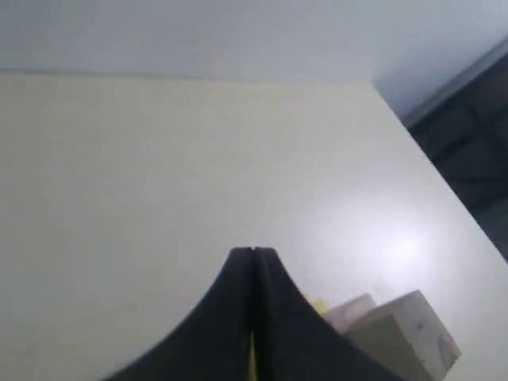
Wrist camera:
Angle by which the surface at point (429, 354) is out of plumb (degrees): 88
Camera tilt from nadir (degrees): 48
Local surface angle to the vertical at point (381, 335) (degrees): 3
